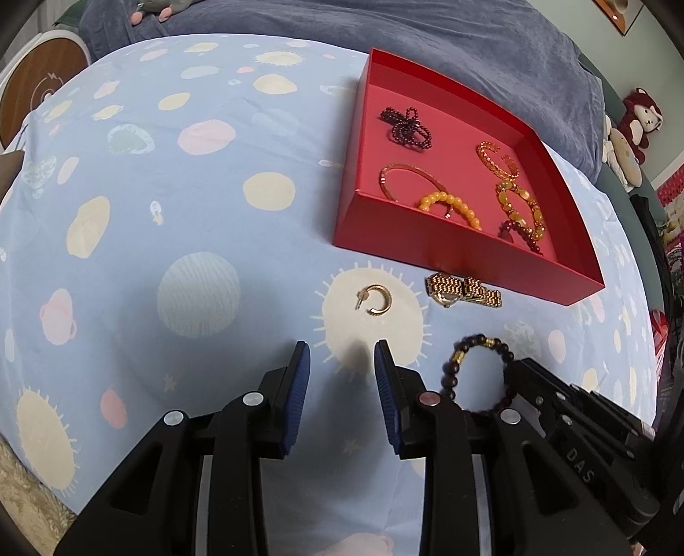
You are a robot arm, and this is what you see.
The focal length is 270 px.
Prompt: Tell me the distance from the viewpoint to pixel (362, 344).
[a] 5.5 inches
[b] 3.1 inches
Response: a

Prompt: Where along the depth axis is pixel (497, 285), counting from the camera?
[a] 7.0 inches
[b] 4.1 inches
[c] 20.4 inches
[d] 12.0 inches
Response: a

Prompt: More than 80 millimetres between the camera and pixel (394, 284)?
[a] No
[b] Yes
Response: b

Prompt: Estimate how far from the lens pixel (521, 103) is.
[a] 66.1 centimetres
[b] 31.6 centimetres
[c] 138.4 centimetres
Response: a

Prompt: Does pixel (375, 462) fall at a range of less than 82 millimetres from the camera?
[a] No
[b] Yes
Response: a

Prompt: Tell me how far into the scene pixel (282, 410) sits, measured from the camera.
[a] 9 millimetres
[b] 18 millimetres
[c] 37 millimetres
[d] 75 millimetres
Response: d

